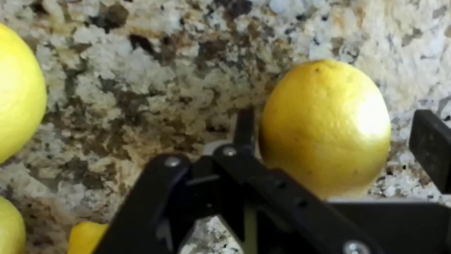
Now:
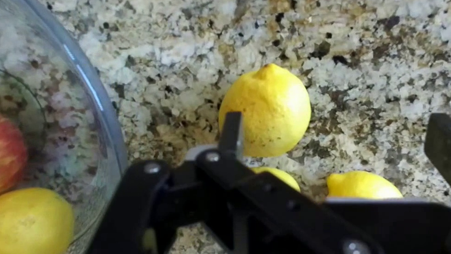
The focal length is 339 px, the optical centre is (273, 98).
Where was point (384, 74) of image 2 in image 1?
[211, 87]
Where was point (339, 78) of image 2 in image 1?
[135, 73]
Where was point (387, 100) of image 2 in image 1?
[208, 127]
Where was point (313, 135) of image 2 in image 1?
[78, 151]
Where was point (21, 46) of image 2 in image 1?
out of view
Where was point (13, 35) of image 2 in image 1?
out of view
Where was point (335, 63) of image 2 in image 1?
[133, 46]
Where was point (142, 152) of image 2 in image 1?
out of view
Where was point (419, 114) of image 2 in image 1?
hidden
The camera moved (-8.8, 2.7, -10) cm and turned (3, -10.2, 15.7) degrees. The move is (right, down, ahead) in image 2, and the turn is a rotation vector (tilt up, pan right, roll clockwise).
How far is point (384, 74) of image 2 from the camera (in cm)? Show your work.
Match in image 1: (211, 87)
Lens distortion: small
With the camera's turn undone = (211, 87) rotated by (-3, 10.2, -15.7) degrees = (273, 113)
Disparity in x = 273 - 384 = -111 px
Pixels from centre = 273 - 273 = 0 px
Depth = (focal length * move right - pixels from centre * move ahead) / disparity = (339 * (-8.8) - 0 * (-10)) / (-111) = (-2983.2 - 0) / (-111) = -2983.2 / (-111) = 26.9 cm
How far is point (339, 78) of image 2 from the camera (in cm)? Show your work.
Match in image 1: (135, 73)
Lens distortion: small
With the camera's turn undone = (135, 73) rotated by (-3, 10.2, -15.7) degrees = (201, 120)
Disparity in x = 201 - 339 = -138 px
Pixels from centre = 201 - 273 = -72 px
Depth = (focal length * move right - pixels from centre * move ahead) / disparity = (339 * (-8.8) - (-72) * (-10)) / (-138) = (-2983.2 - 720) / (-138) = -3703.2 / (-138) = 26.8 cm
